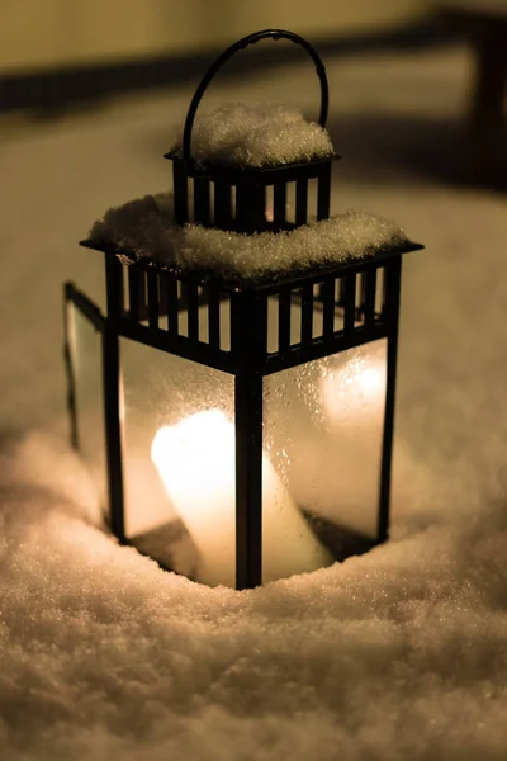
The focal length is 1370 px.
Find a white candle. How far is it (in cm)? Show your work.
Location: (214, 501)
Edge pixels: (162, 428), (293, 572)
Size in pixels = sqrt((293 - 162)^2 + (572 - 428)^2) = 195 px
Actual size ≈ 12.7 cm
Depth = focal length * actual size / size in pixels = 1370 * 12.7 / 195 = 89.2 cm
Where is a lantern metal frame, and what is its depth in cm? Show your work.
Location: (247, 330)
Edge pixels: (236, 585), (304, 41)
Size in pixels = sqrt((304 - 236)^2 + (585 - 41)^2) = 548 px
Actual size ≈ 34.7 cm
Depth = focal length * actual size / size in pixels = 1370 * 34.7 / 548 = 86.8 cm
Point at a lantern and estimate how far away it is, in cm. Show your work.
Location: (240, 369)
Edge pixels: (240, 42), (240, 586)
Size in pixels = 586 - 42 = 544 px
Actual size ≈ 35.5 cm
Depth = focal length * actual size / size in pixels = 1370 * 35.5 / 544 = 89.4 cm
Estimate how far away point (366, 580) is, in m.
0.898
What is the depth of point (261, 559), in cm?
88.0
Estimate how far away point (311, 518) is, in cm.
91.2
